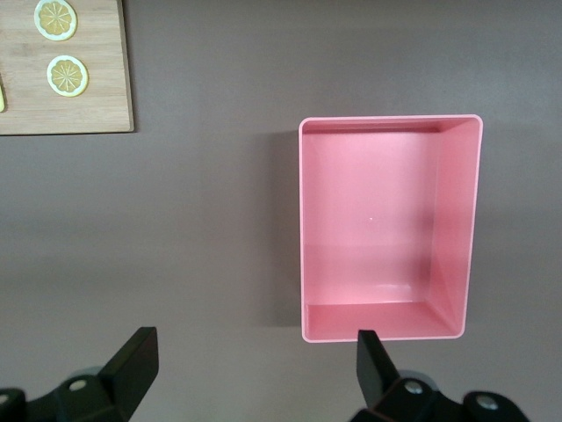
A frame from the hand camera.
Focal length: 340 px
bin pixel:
<457, 229>
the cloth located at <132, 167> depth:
Not in view.
